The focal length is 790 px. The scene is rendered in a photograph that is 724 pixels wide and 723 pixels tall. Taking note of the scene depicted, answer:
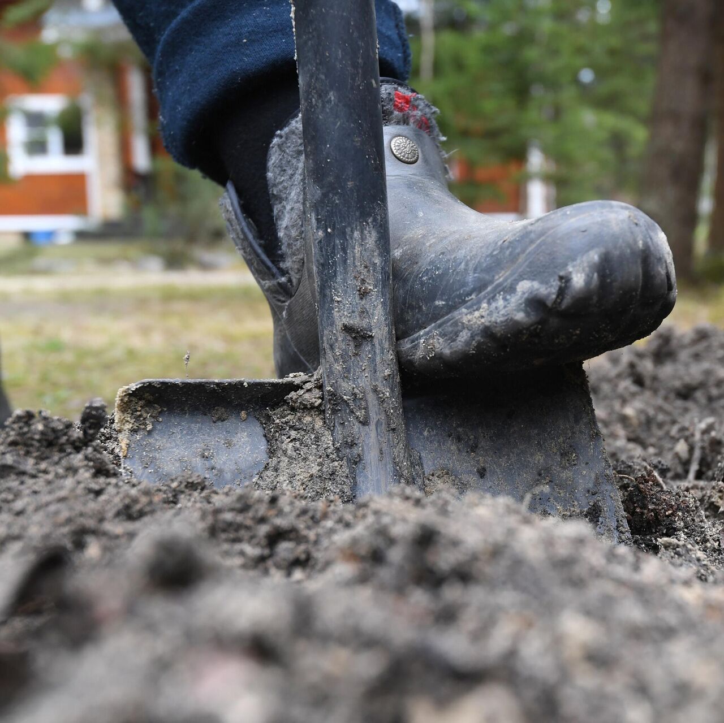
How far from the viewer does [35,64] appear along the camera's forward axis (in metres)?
8.61

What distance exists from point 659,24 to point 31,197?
13.7 metres

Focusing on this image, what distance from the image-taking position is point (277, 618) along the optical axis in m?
0.48

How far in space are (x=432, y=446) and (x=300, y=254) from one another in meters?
0.41

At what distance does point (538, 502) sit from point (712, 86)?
9402 mm

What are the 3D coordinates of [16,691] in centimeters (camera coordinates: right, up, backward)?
(-22, -21, -51)

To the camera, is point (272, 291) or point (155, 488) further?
point (272, 291)

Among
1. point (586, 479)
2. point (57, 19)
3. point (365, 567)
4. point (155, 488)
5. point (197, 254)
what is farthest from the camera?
point (57, 19)

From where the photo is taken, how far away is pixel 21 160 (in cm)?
1641

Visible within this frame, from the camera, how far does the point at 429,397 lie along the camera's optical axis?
116cm

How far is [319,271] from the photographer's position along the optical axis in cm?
113

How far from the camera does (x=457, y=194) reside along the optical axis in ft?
24.0

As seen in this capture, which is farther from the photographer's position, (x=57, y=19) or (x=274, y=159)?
(x=57, y=19)

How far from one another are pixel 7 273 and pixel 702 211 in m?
21.3

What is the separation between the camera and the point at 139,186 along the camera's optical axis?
53.0 ft

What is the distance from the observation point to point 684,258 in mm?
6160

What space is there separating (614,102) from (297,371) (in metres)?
12.1

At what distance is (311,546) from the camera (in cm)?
80

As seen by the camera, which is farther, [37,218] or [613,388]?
[37,218]

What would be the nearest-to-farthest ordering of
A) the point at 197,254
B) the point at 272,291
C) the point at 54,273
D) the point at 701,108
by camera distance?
the point at 272,291, the point at 701,108, the point at 54,273, the point at 197,254

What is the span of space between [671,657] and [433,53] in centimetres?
782

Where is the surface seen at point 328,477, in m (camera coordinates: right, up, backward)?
(-0.05, -0.16, -1.08)

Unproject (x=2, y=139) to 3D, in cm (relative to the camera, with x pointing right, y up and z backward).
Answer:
(-741, 458, -1631)
